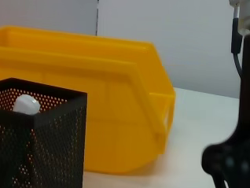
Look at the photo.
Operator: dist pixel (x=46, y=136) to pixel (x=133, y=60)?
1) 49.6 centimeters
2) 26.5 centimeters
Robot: 2)
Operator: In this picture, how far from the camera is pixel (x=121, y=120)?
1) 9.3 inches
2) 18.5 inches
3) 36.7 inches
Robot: 2)
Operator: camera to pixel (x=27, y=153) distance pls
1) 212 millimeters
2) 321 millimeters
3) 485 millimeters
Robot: 2)
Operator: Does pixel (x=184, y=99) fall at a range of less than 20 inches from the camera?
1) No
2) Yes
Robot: 1)
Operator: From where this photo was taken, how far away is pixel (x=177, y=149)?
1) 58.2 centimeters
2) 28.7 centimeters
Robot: 1)
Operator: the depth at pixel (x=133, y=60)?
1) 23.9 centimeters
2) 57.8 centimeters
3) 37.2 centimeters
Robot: 2)
